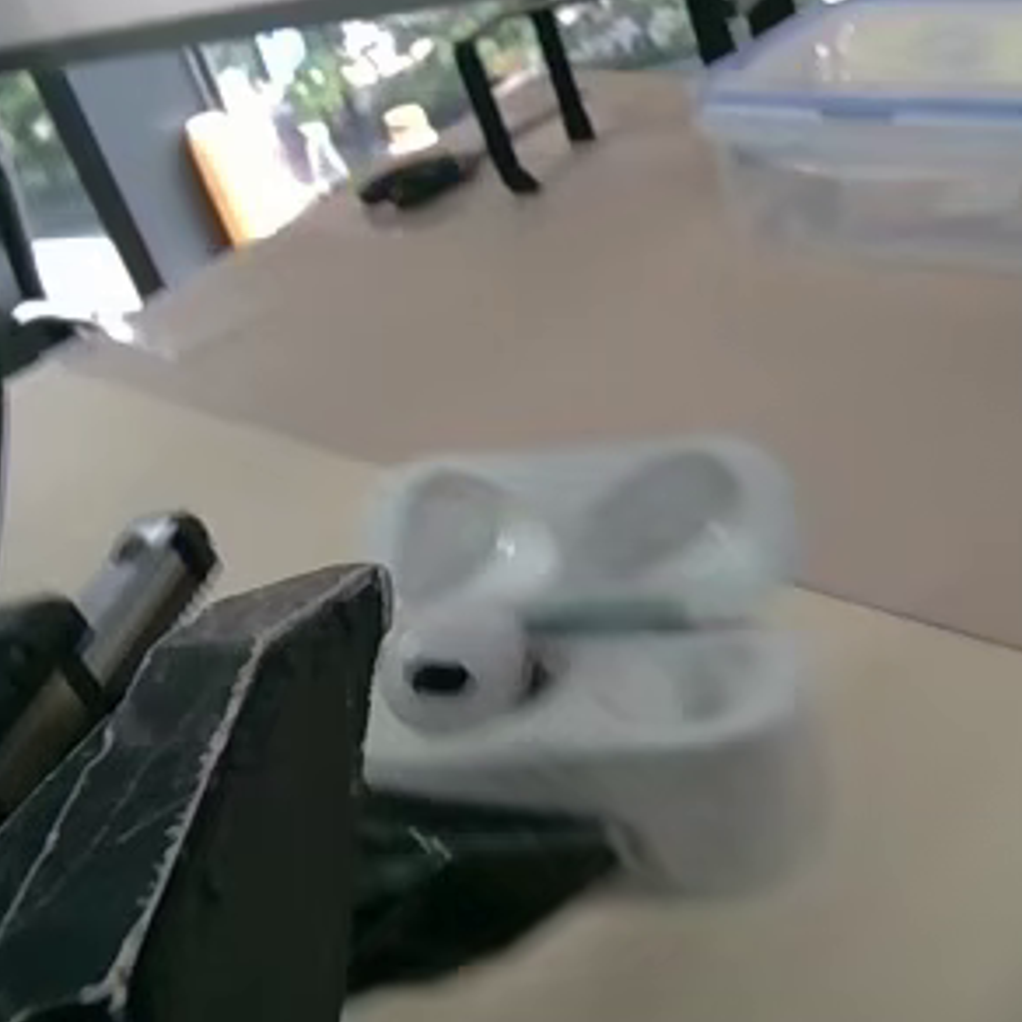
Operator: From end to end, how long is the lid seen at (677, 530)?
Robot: 52 mm
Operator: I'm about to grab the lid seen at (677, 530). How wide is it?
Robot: 21 mm
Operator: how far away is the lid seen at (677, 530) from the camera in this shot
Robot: 167 mm
